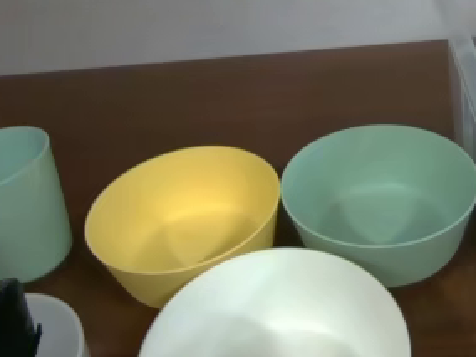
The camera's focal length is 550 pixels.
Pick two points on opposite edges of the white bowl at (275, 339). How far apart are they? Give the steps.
Real size ≈ 11.8 cm
Edge pixels: (150, 331), (406, 331)
Size in pixels = 406 - 150 = 256 px
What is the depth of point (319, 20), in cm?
61.5
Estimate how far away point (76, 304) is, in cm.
33.3
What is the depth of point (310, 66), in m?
0.59
